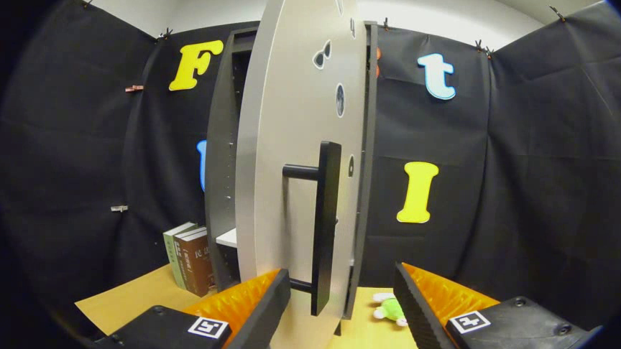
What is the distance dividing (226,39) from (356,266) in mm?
1218

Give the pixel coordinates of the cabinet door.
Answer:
(292, 189)

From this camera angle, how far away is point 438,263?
95.8 centimetres

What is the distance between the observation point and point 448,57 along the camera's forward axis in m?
0.86

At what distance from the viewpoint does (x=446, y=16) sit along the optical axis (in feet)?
2.79

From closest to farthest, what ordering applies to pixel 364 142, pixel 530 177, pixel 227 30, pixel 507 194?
pixel 364 142 → pixel 530 177 → pixel 507 194 → pixel 227 30

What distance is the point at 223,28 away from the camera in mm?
935

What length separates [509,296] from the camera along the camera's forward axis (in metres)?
0.62

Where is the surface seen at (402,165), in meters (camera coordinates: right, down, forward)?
(0.387, -0.043, 0.937)

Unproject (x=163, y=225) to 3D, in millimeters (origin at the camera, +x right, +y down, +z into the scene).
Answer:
(-796, 309, 1060)

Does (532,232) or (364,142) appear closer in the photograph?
(364,142)

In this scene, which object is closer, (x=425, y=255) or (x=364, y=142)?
(x=364, y=142)

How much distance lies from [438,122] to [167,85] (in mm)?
1335

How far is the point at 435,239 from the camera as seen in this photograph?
95.1 cm

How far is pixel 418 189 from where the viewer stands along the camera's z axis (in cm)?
93.9

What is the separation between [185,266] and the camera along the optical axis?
0.66m

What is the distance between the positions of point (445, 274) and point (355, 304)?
59.8 cm

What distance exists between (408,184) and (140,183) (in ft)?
4.31
